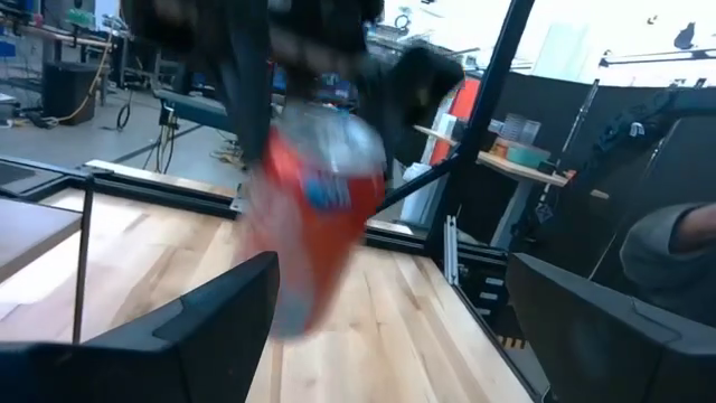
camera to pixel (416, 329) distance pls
54.0 centimetres
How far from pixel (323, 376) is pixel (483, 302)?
58.7 centimetres
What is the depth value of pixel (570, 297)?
7.8 centimetres
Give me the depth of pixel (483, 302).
87.7 centimetres
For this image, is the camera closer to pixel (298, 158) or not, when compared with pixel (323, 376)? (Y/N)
Y
